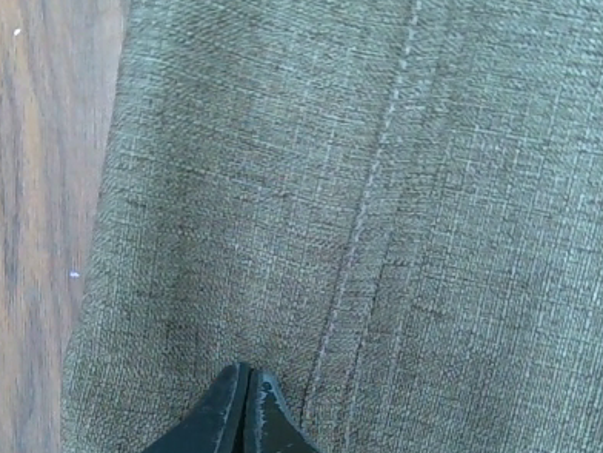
[request] Judging from the image, how far is the surface at (86, 23) from the surface at (473, 188)? Report lengths in inches. Round it. Return JSON.
[reply] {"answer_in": 4}
[request] The surface at (86, 23) is how far from the camera? Report lengths in inches. Round it. Return JSON.
[reply] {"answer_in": 6}
[request] Estimate, in the real 3D scene, the distance from the surface at (503, 117) to the surface at (563, 31). Report lengths in inches. Round it. Return JSON.
[reply] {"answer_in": 1}
[request] If I'm looking through this camera, how far away is the surface at (325, 273)? Report lengths in inches. Round it. Return JSON.
[reply] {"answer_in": 6}
